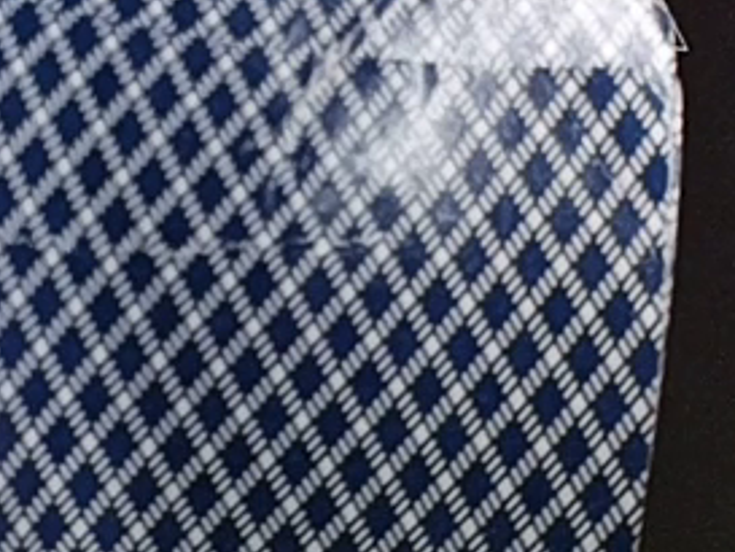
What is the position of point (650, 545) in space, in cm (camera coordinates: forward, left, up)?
(32.0, -10.5, -9.9)

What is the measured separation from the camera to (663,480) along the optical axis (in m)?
0.334

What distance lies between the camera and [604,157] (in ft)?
0.206

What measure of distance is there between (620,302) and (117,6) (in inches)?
1.55

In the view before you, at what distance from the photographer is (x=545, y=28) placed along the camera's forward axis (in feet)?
0.206

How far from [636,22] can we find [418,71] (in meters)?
0.017

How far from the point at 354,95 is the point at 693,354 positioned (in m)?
0.340

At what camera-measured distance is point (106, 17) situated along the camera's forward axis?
0.179 ft

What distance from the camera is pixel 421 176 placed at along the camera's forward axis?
0.197 feet

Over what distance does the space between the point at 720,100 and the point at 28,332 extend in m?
0.459

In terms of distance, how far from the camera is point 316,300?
0.058 meters

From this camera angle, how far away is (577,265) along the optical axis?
6.2cm

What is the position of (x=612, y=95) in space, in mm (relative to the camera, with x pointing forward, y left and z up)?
(63, -18, 12)

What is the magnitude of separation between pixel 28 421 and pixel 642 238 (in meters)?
0.043

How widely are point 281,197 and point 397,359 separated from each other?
1.3cm

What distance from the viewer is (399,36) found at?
0.060 m

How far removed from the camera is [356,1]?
60 millimetres

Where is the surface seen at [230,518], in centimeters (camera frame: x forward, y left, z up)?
(5.7, 0.8, -1.6)
